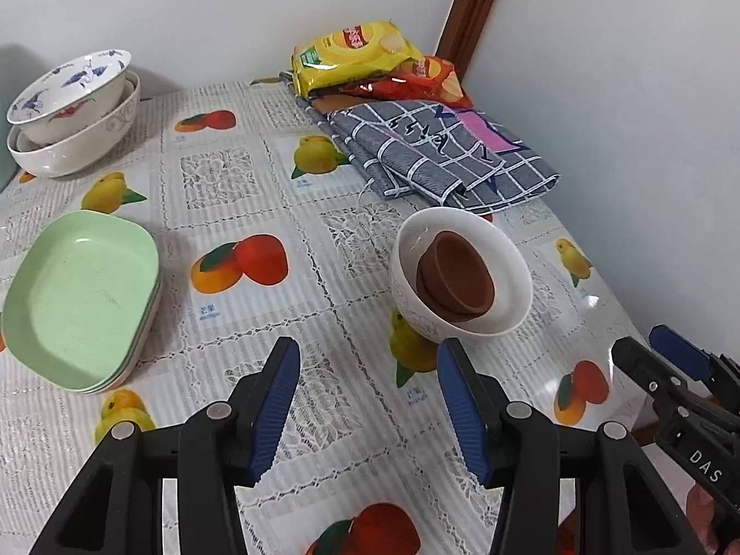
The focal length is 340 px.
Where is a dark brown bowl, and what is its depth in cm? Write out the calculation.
Position in the image: (455, 273)
Edges: (431, 243), (483, 313)
Size in the image = √((483 − 431)² + (313 − 243)²) = 87 px
Real size ≈ 6.8 cm
Distance from the camera = focal length × real size ÷ size in the image = 340 × 6.8 ÷ 87 = 26.6 cm
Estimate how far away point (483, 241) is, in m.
0.293
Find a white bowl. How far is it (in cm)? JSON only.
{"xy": [513, 285], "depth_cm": 27.2}
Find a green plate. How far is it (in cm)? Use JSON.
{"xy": [81, 290], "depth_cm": 20.3}
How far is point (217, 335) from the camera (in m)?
0.233
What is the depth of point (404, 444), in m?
0.217
